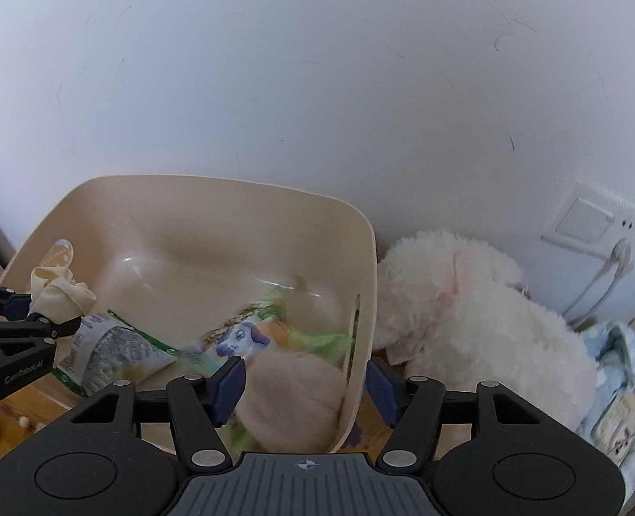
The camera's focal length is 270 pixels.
**Question:** What is the depth value of the spot at pixel column 409, row 392 (centimeters)? No need to be exact.
**Answer:** Approximately 9 cm.

**Question:** Which of the spot at pixel column 372, row 381 or the spot at pixel column 191, row 407 is the shorter distance from the camera?
**Answer:** The spot at pixel column 191, row 407.

**Question:** Depth reading at the spot at pixel column 314, row 478 (centimeters)? No need to be exact.
**Answer:** Approximately 5 cm.

**Question:** How far off is the spot at pixel column 264, row 456 from whoever took this picture (centimeters)? No need to be exact.
**Answer:** Approximately 5 cm.

